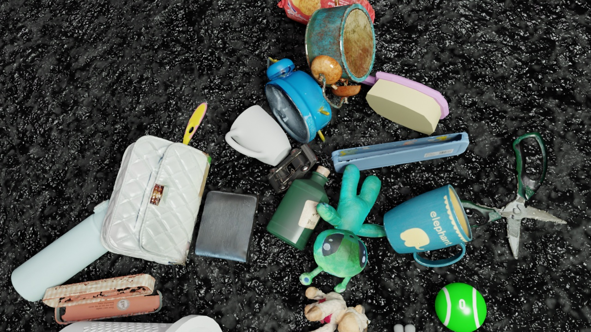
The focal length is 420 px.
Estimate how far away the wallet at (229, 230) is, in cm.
69.5
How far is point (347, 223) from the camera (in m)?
0.603
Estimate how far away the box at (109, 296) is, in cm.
68.2
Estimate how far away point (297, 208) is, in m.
0.634
